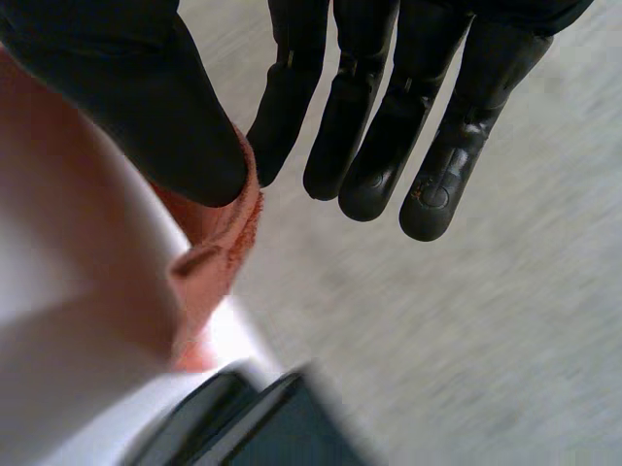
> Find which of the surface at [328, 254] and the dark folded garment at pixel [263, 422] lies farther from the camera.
the surface at [328, 254]
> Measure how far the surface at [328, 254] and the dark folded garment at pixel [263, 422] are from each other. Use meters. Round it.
0.39 metres
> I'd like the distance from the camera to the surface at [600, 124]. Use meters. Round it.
0.52 metres
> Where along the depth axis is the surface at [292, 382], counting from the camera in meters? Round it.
0.23 metres
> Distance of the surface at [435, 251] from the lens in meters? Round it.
0.57 metres
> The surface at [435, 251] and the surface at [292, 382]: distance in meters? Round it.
0.40 metres
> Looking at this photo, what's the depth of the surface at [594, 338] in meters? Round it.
0.54 metres
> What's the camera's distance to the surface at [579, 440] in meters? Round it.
0.55 metres
